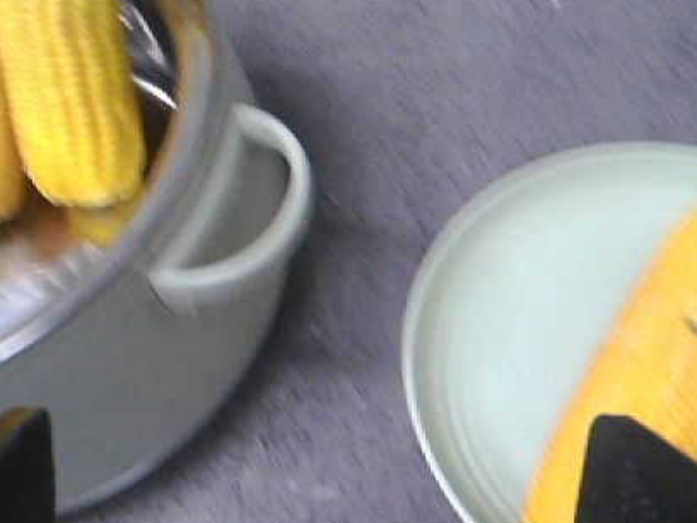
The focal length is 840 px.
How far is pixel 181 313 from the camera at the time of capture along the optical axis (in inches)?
11.23

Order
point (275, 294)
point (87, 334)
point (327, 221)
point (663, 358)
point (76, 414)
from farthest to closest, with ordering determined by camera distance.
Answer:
point (327, 221), point (275, 294), point (663, 358), point (76, 414), point (87, 334)

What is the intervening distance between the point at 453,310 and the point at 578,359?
0.054 m

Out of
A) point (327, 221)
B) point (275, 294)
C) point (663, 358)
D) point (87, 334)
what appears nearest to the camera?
point (87, 334)

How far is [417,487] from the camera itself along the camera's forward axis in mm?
345

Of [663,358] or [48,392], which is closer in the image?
[48,392]

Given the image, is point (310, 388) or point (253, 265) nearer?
point (253, 265)

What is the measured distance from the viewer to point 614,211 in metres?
0.381

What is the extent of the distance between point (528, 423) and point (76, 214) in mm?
206

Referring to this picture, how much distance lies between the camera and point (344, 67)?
465mm

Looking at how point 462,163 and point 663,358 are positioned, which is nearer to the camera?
point 663,358

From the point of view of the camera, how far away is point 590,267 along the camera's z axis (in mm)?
374

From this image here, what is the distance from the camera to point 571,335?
362 millimetres

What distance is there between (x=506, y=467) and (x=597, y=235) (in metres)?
0.112

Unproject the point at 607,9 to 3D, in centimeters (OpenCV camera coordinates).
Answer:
(13.8, -13.4, 46.3)

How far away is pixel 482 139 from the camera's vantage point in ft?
1.404

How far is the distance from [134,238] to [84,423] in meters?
0.072

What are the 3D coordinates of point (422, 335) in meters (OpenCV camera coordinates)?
(0.031, 0.031, 0.353)

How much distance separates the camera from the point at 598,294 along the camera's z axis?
1.209ft

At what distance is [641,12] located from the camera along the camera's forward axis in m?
0.458

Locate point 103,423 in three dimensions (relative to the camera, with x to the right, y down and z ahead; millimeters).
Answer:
(-85, 56, 295)

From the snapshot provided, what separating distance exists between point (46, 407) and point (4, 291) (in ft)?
0.358
